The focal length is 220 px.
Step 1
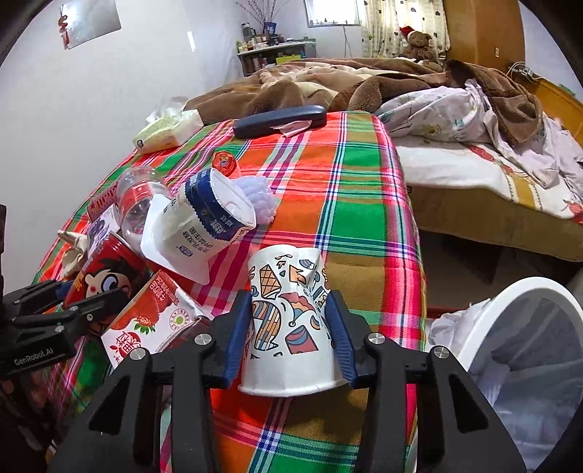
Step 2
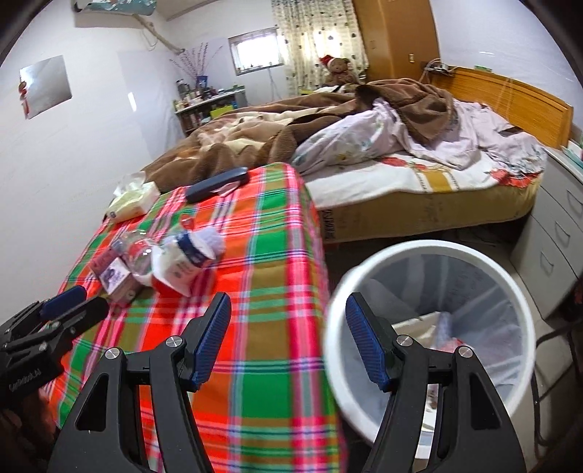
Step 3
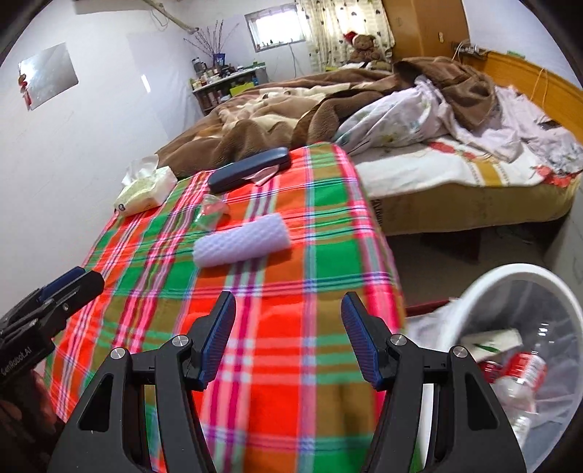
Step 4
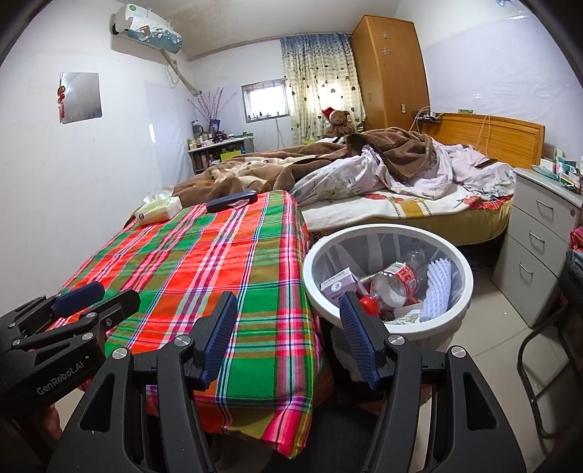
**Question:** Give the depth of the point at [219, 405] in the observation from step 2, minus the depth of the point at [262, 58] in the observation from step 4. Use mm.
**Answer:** -1965 mm

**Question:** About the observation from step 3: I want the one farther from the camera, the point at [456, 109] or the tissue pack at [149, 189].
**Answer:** The point at [456, 109]

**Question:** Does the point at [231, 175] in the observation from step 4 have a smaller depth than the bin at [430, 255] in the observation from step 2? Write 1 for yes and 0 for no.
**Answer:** 0

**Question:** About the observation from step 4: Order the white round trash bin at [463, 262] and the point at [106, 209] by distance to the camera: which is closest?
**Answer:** The white round trash bin at [463, 262]

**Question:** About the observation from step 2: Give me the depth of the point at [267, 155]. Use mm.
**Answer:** 597 mm

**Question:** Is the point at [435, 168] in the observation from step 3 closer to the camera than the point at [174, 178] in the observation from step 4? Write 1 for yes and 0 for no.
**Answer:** 1

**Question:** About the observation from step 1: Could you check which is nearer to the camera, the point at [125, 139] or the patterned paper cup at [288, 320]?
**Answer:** The patterned paper cup at [288, 320]

